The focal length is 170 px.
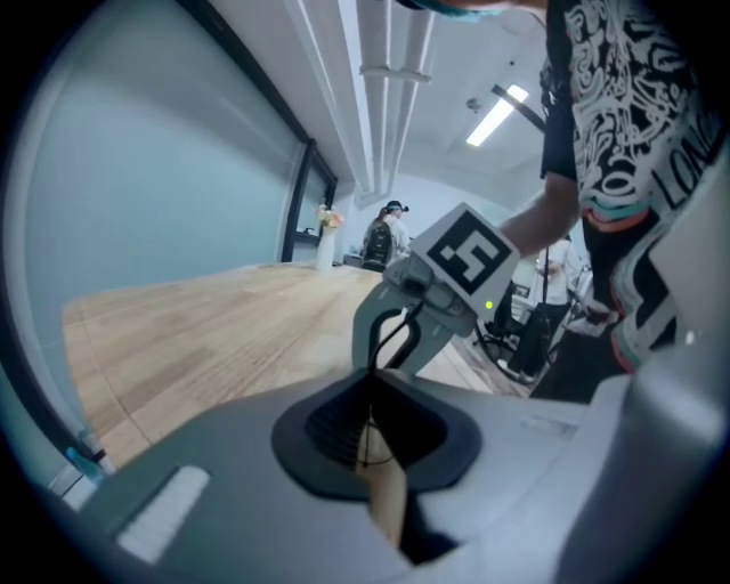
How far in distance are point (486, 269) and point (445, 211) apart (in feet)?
12.993

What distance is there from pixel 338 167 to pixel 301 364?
7.763ft

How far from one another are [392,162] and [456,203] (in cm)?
208.8

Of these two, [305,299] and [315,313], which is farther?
[305,299]

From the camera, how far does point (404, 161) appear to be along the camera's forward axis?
3252 mm

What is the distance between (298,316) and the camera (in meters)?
0.332

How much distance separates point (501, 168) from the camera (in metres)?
3.032

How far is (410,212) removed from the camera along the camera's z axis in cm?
343.0

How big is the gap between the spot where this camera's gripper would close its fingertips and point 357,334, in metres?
0.058

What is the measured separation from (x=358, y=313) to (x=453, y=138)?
4331 millimetres

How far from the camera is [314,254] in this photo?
2.424 meters

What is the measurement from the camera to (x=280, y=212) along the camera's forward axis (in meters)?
1.379

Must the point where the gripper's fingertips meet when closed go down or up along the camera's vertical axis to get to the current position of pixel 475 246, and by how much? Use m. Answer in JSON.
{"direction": "up", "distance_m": 0.085}

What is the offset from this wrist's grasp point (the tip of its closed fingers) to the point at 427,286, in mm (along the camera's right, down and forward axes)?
(42, -53, 30)

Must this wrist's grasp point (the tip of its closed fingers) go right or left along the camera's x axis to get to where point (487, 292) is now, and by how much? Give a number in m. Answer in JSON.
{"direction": "right", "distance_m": 0.086}

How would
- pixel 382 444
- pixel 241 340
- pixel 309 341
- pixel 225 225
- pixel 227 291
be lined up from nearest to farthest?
pixel 382 444 → pixel 241 340 → pixel 309 341 → pixel 227 291 → pixel 225 225

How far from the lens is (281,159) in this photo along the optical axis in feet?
3.695

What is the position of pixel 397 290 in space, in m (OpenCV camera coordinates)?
(0.029, 0.003, 0.166)

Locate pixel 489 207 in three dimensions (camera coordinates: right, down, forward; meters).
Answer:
(2.802, -1.839, 3.262)

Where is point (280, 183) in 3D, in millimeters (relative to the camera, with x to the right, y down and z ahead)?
(-747, -883, 1238)

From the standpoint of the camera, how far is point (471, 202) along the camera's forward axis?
3.286 meters

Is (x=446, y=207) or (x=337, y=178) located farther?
(x=446, y=207)

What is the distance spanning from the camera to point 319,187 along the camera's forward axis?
207.5 centimetres

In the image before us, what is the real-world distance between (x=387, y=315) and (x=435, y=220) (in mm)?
3830

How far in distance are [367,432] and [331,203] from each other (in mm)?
2714

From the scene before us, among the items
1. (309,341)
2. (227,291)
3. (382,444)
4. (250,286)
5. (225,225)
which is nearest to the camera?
(382,444)

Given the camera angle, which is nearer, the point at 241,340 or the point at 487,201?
the point at 241,340
